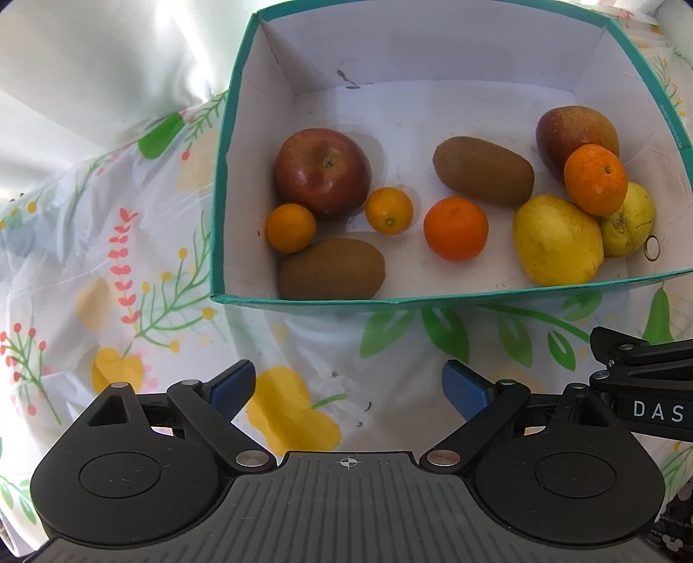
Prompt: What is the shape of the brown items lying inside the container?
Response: Elongated oval

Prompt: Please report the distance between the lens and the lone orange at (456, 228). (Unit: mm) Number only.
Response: 189

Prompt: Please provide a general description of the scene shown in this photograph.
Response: An open white box with a teal rim holds an assortment of round and oval fruit in red, brown, orange and yellow. It rests on a white covering printed with colourful leaves and plants. A black gripper with two jaws is visible in the foreground.

